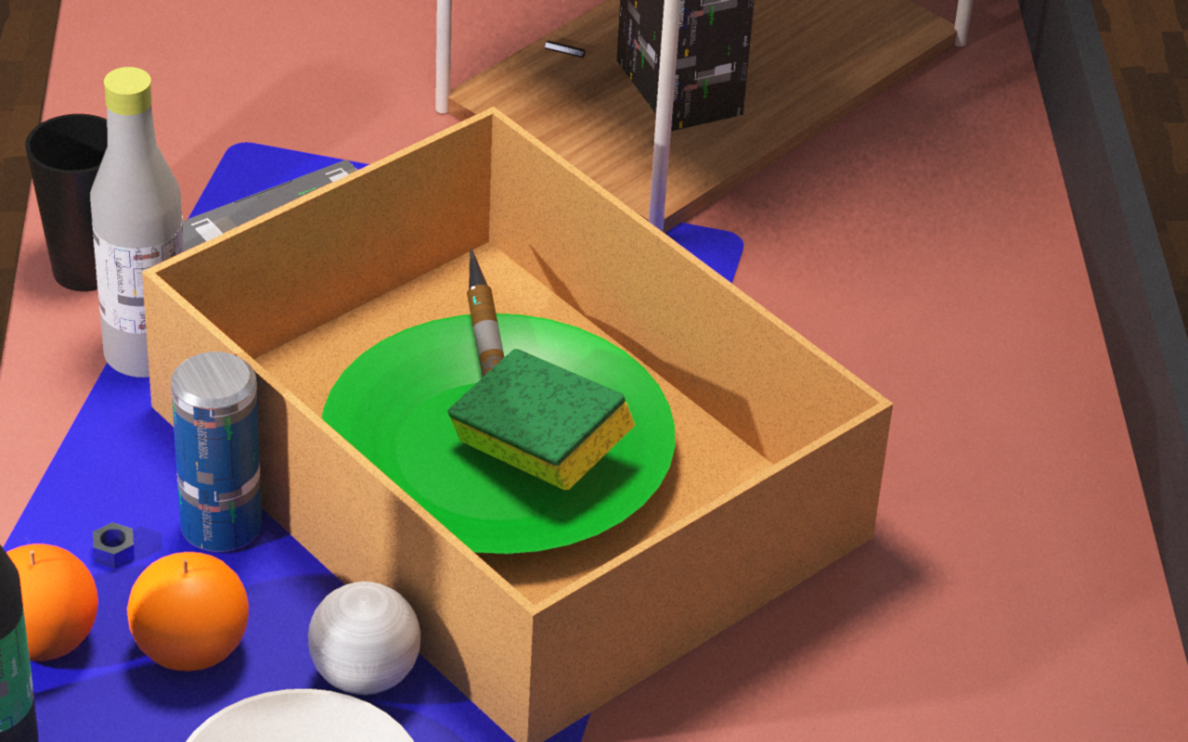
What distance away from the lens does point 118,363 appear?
206.8 cm

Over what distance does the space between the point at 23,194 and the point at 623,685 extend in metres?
1.769

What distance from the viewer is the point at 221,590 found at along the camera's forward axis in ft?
6.014

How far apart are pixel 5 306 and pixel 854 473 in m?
1.610

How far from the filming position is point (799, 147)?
2304 millimetres

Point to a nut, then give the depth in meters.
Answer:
(112, 537), 1.943 meters

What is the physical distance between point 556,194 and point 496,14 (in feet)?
1.208

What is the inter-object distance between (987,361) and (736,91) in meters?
0.313

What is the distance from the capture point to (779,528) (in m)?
1.891

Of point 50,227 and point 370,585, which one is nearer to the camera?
point 370,585

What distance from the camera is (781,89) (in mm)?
2333

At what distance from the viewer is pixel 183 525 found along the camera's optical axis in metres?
1.942

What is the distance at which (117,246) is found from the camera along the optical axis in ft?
6.544

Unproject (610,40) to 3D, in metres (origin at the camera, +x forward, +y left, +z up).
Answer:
(2.373, -0.013, 0.263)

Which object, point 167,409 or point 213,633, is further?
point 167,409

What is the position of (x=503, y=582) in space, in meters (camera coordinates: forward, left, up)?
(1.769, 0.054, -0.125)

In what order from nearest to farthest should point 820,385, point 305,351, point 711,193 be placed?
point 820,385
point 305,351
point 711,193

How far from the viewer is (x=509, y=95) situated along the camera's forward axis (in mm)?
2311
